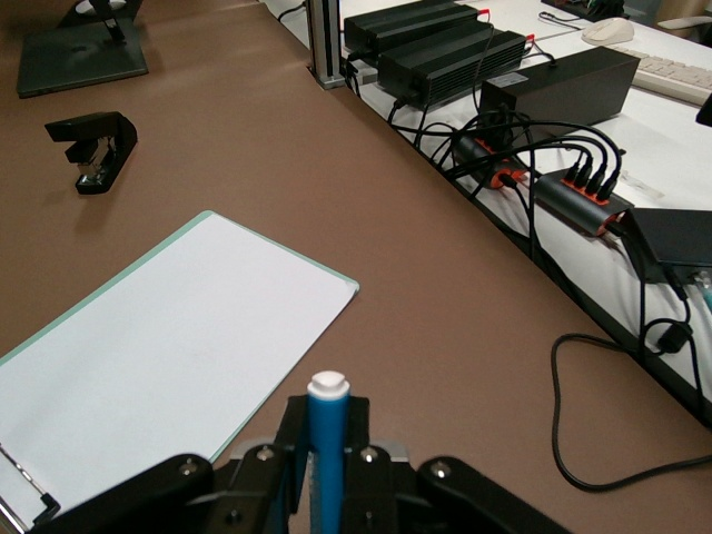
Can the camera see the short bright-blue marker right now? -> Yes
white clipboard visible? -> Yes
